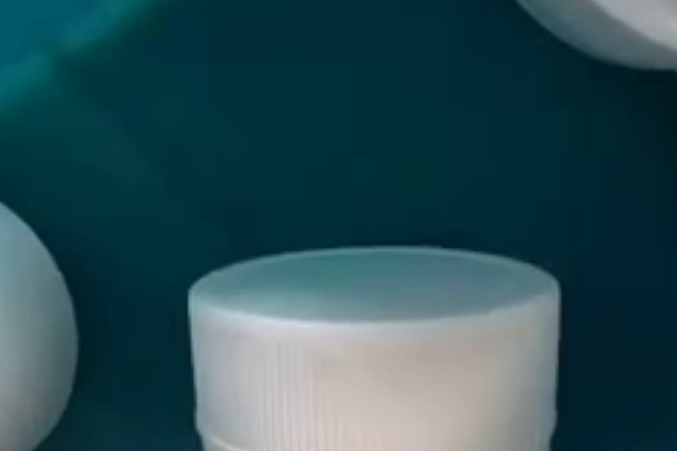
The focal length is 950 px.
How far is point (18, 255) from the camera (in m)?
0.108
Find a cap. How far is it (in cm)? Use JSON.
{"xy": [374, 354], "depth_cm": 7.6}
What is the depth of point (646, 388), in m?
0.113
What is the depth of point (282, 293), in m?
0.087
